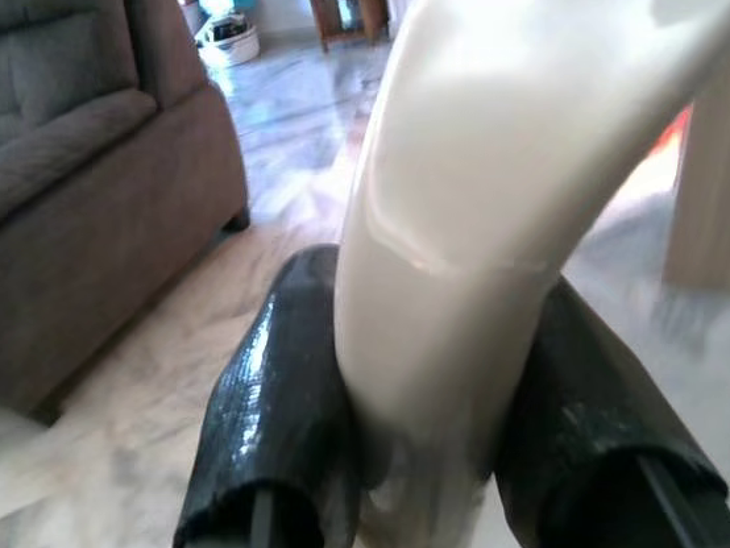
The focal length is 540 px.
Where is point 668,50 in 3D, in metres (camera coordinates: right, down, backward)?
(0.037, -0.027, -0.066)

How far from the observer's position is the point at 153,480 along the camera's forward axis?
3.414ft

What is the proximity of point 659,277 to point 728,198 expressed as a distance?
0.808ft

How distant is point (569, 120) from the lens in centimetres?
7.3

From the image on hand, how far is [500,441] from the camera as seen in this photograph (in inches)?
2.83

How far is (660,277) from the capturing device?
3.790 feet

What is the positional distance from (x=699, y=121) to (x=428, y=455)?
1038mm

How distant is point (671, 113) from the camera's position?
77 millimetres

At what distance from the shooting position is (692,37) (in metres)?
0.07

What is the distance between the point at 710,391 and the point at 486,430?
41.73 inches

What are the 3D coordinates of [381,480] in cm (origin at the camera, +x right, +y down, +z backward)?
(0.2, 2.7, -6.9)

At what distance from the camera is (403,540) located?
7.6cm

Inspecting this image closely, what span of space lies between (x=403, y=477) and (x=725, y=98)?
102.9 centimetres

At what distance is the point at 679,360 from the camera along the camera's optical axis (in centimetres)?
99.4

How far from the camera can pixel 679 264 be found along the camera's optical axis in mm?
1068

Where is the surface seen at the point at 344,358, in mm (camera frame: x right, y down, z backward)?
(-3, 10, -65)
